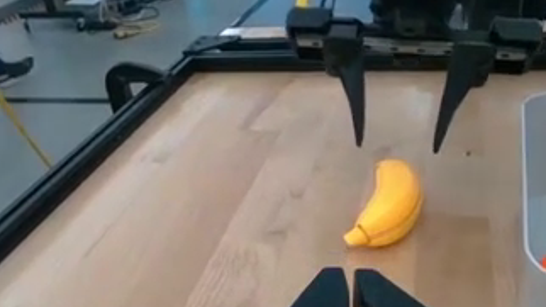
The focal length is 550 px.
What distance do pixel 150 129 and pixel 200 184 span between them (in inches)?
5.43

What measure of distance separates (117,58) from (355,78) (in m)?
3.09

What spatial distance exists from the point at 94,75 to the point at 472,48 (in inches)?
115.79

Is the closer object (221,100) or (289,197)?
(289,197)

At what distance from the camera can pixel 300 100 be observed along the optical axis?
23.40 inches

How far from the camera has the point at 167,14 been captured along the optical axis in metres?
3.99

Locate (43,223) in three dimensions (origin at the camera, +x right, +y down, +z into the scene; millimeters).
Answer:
(-186, 57, 452)

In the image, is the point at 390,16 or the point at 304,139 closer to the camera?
the point at 390,16

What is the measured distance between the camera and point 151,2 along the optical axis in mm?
4324

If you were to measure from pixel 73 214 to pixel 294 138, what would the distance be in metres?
0.20

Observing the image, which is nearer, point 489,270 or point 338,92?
point 489,270

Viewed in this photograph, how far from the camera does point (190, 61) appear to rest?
2.299 feet

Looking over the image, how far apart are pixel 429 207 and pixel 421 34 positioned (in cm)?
12.5

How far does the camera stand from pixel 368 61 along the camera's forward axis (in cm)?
64.0

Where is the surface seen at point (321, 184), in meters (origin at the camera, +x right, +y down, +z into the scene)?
(0.040, 0.025, 0.447)

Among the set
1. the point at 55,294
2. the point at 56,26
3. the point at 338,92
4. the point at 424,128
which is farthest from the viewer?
the point at 56,26

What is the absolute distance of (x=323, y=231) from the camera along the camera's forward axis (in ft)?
1.28

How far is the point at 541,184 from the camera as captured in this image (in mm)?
381

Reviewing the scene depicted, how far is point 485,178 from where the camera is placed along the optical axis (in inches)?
16.63

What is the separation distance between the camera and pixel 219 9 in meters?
3.96

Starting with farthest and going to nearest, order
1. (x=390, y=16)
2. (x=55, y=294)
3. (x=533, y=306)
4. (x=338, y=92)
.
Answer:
(x=338, y=92) → (x=390, y=16) → (x=55, y=294) → (x=533, y=306)

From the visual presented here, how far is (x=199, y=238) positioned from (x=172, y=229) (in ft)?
0.09

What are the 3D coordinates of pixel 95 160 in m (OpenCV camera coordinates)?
(-0.165, 0.007, 0.526)
